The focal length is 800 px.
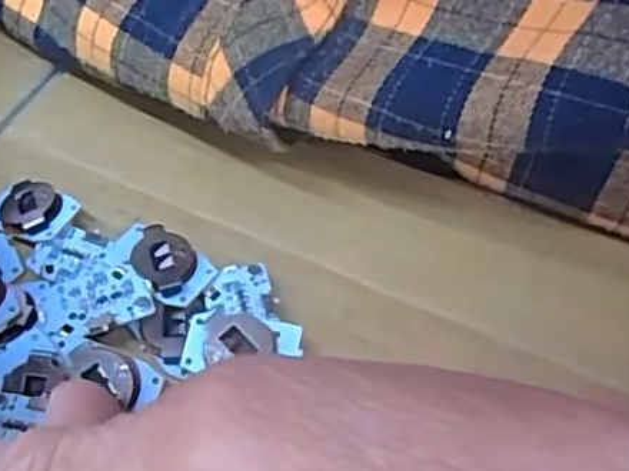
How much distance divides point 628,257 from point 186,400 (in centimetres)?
16.7

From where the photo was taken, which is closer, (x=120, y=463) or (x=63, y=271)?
(x=120, y=463)

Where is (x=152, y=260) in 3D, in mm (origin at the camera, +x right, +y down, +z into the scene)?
(-44, 7, 217)

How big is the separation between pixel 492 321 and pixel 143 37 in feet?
0.42

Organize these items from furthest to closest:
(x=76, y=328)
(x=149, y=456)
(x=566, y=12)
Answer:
(x=76, y=328), (x=566, y=12), (x=149, y=456)

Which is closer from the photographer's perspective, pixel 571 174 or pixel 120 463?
pixel 120 463

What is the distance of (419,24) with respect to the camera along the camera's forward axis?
0.675ft

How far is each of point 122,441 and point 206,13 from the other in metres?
0.15

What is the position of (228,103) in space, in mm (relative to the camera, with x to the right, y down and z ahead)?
(-24, -36, 220)

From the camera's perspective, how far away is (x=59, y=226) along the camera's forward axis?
0.747 ft

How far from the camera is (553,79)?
175mm

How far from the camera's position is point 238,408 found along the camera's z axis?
0.318 ft

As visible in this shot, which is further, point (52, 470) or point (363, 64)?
point (363, 64)

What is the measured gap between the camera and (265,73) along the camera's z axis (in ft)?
0.70

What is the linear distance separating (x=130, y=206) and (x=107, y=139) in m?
0.03

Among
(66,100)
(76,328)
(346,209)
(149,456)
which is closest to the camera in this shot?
(149,456)

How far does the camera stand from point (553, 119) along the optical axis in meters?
0.18

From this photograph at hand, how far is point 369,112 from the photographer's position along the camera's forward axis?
0.20 metres

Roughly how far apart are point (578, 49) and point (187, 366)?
118 millimetres

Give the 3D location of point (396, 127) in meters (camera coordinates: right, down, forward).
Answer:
(0.020, -0.027, 0.200)

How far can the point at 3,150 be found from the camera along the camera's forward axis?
0.835 ft

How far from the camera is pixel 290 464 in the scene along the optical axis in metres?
0.09
